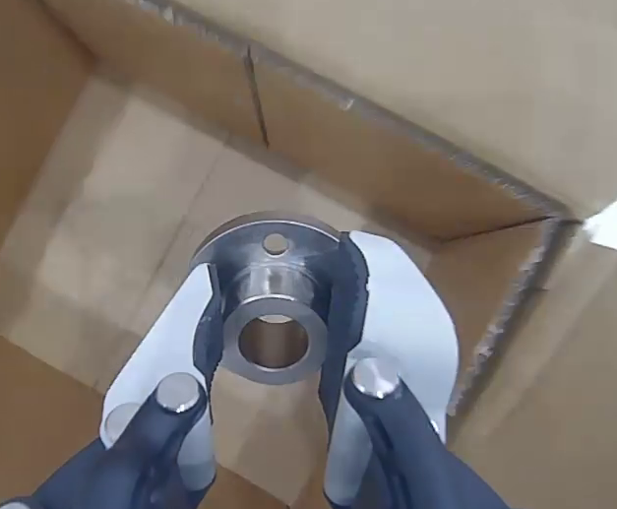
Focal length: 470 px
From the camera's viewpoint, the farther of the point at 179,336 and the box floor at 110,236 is the box floor at 110,236.
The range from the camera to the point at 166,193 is 34.9 centimeters.
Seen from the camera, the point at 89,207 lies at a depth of 34.7 centimeters.
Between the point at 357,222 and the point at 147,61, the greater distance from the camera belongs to the point at 357,222.
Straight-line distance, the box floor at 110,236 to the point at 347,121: 21.6 centimeters.
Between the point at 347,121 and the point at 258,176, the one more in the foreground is the point at 347,121.
